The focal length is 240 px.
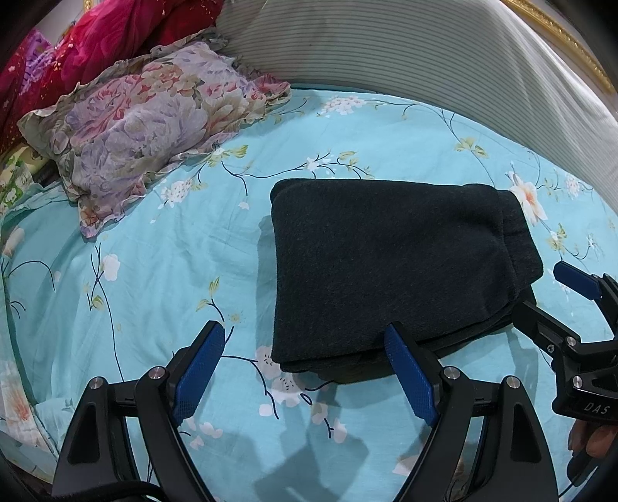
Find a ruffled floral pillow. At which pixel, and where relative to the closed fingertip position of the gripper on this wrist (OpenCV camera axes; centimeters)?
[147, 128], offset (-24.1, -23.0, 13.2)

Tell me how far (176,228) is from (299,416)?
0.244 meters

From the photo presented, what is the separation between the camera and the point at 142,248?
24.4 centimetres

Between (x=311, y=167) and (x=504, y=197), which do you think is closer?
(x=504, y=197)

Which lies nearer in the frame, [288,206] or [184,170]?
[288,206]

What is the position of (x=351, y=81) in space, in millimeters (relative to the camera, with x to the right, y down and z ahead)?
(97, -369, 398)

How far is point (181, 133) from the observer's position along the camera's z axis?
12.13 inches

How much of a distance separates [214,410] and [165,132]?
14.73 inches

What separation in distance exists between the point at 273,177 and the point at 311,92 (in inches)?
10.77

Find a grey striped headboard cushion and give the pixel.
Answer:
(425, 58)

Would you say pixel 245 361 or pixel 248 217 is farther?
pixel 248 217

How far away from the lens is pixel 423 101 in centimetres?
35.5

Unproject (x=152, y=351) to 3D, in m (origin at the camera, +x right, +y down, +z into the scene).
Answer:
(-0.151, 0.093, 0.184)

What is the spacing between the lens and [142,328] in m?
0.196

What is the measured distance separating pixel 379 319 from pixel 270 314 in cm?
10.3

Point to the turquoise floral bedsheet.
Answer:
[155,270]

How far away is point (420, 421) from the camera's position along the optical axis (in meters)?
0.144

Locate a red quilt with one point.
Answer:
(97, 43)

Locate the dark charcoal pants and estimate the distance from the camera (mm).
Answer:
[386, 263], 160 mm

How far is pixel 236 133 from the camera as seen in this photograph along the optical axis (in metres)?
0.361

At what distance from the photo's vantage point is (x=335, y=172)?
0.308 meters

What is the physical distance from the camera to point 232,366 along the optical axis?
0.589ft
